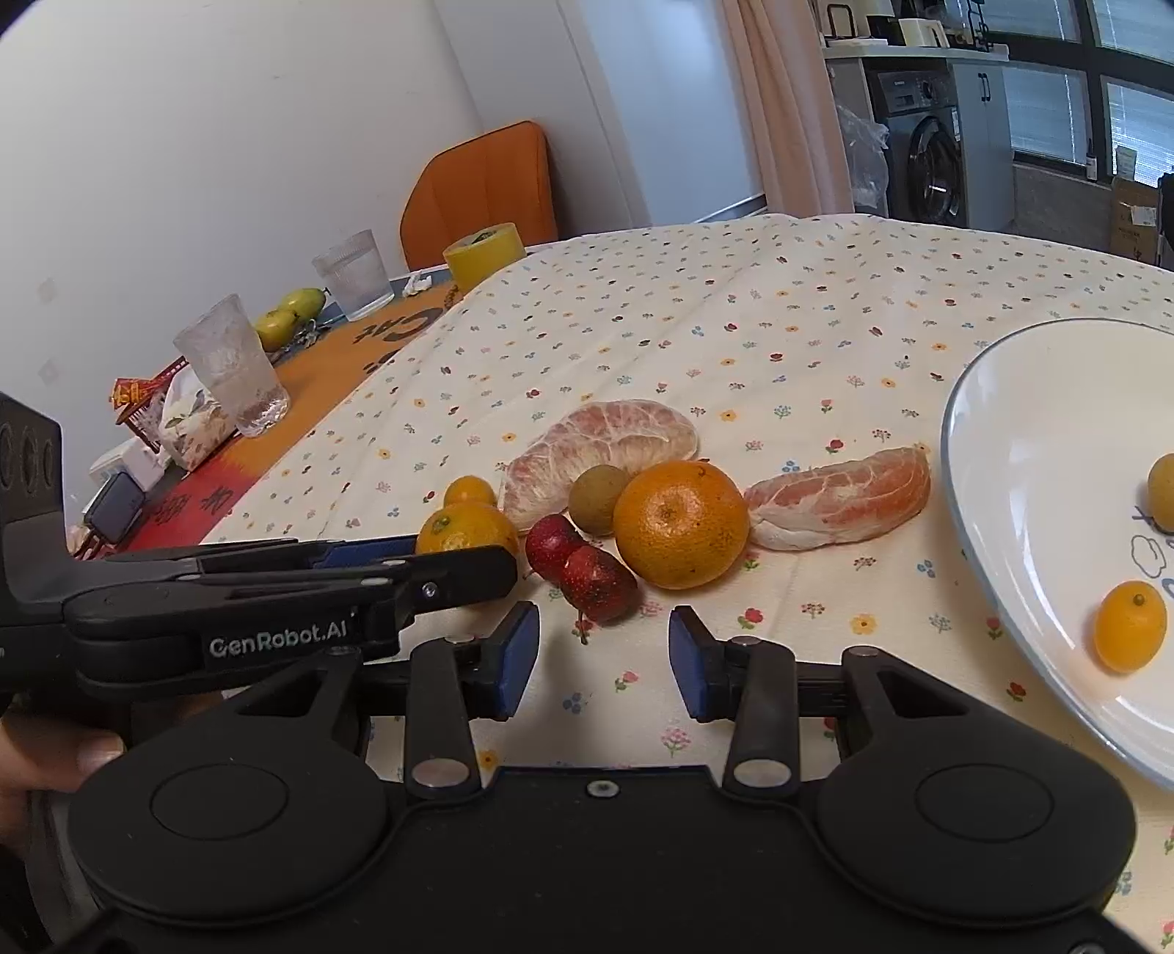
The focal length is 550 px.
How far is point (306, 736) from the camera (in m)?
0.06
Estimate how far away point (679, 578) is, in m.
0.17
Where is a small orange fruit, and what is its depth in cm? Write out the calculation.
Position in the image: (682, 518)
Edge pixels: (620, 554), (740, 494)
Apparent span = √((740 - 620)² + (554 - 494)²) = 134 px
True span ≈ 4.3 cm
Depth = focal length × true span / apparent span = 550 × 4.3 / 134 = 17.6 cm
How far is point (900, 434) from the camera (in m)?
0.20
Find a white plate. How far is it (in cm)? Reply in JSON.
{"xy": [1057, 425], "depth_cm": 15.7}
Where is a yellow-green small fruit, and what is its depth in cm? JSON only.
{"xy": [601, 485], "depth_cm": 20.7}
